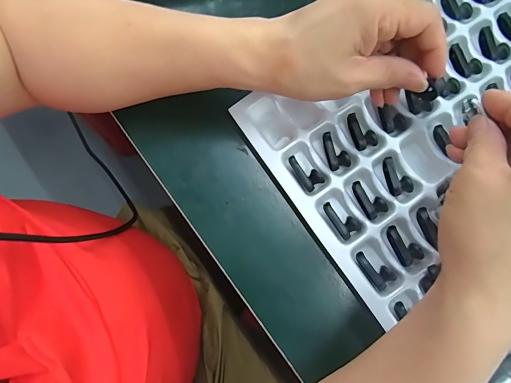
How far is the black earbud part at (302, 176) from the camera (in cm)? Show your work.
Edges: (289, 156), (314, 189)
Actual span ≈ 3.7 cm
Span in the image = √((314 - 289)² + (189 - 156)²) = 41 px
Focal length ≈ 350 px
Depth = focal length × actual span / span in the image = 350 × 3.7 / 41 = 31.6 cm
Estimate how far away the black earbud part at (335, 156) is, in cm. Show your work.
Edges: (326, 131), (338, 169)
Actual span ≈ 3.6 cm
Span in the image = √((338 - 326)² + (169 - 131)²) = 40 px
Depth = focal length × actual span / span in the image = 350 × 3.6 / 40 = 31.5 cm
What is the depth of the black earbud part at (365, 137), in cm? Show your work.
Edges: (351, 112), (365, 149)
Actual span ≈ 3.5 cm
Span in the image = √((365 - 351)² + (149 - 112)²) = 40 px
Depth = focal length × actual span / span in the image = 350 × 3.5 / 40 = 30.6 cm
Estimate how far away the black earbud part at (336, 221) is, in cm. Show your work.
Edges: (326, 202), (351, 237)
Actual span ≈ 3.7 cm
Span in the image = √((351 - 326)² + (237 - 202)²) = 43 px
Depth = focal length × actual span / span in the image = 350 × 3.7 / 43 = 30.1 cm
